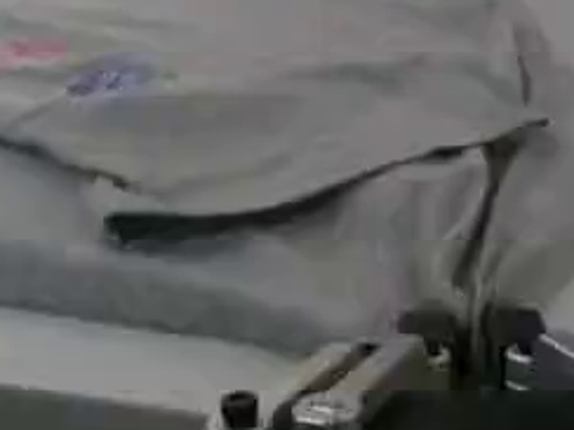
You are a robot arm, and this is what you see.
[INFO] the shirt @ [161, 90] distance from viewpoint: 0.34 m
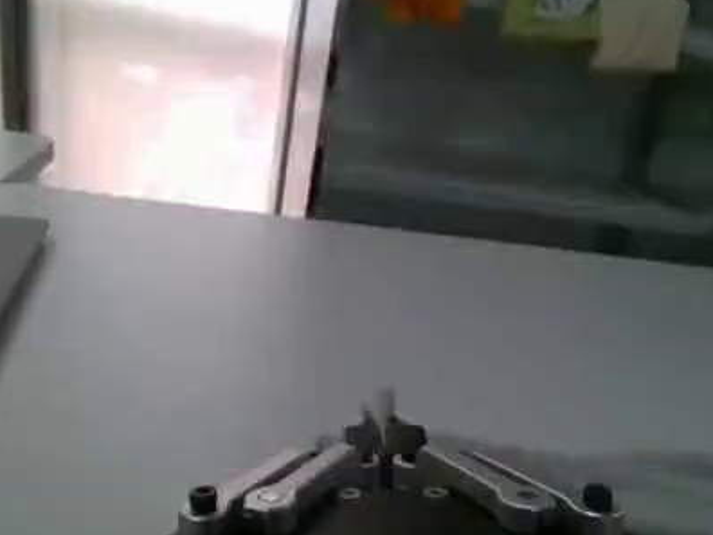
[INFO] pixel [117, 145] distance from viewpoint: 1.62 m
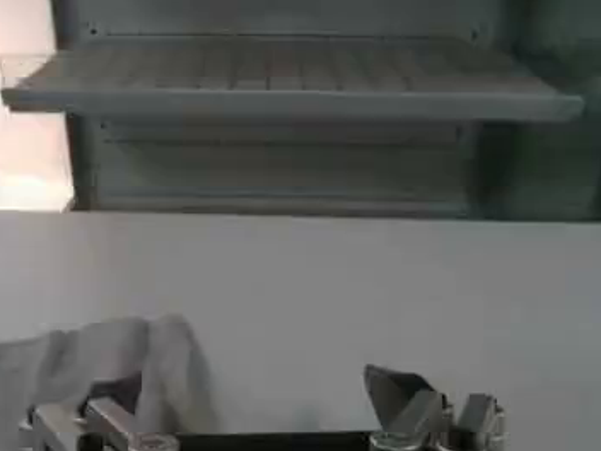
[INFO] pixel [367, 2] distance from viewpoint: 1.19 m
